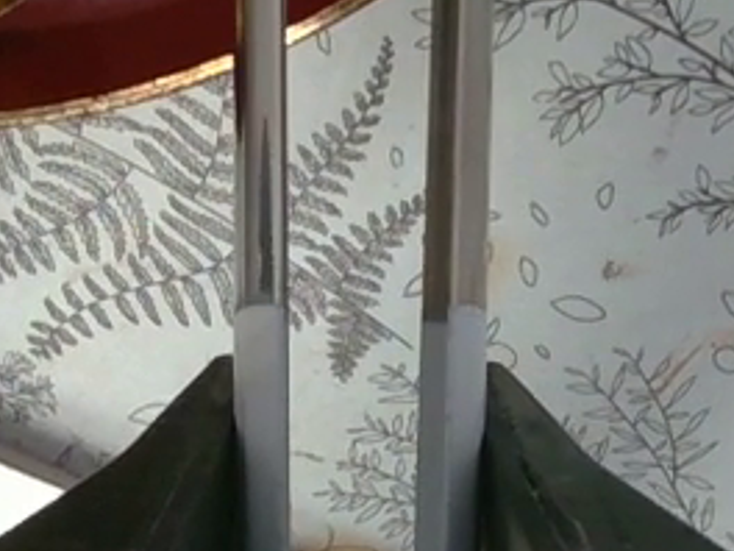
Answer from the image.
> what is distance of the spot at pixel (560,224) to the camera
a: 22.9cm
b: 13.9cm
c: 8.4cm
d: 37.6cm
a
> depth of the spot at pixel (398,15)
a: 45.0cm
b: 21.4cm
b
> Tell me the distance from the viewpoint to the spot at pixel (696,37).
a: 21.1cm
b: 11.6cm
a
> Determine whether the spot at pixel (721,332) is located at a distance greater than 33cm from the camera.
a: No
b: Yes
a
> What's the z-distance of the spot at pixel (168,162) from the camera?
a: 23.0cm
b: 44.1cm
a
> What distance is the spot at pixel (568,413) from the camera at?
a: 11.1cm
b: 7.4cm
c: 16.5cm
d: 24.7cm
d
